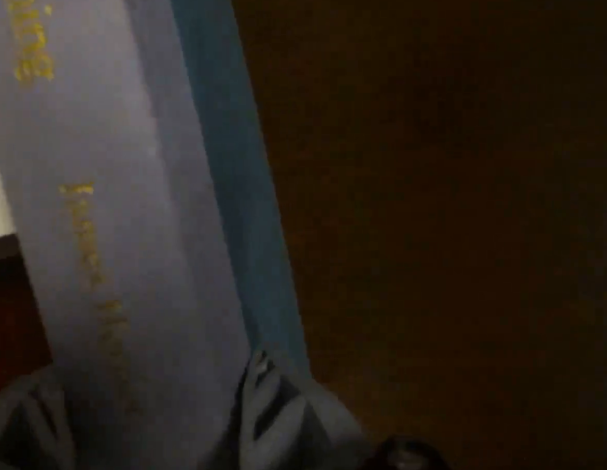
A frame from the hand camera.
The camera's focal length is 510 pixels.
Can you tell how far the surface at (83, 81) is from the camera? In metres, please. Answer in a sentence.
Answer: The surface at (83, 81) is at a depth of 0.077 m.
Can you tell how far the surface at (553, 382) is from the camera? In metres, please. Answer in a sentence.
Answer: The surface at (553, 382) is at a depth of 0.223 m.
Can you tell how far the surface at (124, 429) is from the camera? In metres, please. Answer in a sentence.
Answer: The surface at (124, 429) is at a depth of 0.092 m.
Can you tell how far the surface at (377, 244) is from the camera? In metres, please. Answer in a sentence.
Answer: The surface at (377, 244) is at a depth of 0.231 m.
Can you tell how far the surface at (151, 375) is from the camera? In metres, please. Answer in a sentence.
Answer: The surface at (151, 375) is at a depth of 0.090 m.
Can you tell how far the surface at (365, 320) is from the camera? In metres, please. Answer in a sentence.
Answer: The surface at (365, 320) is at a depth of 0.240 m.
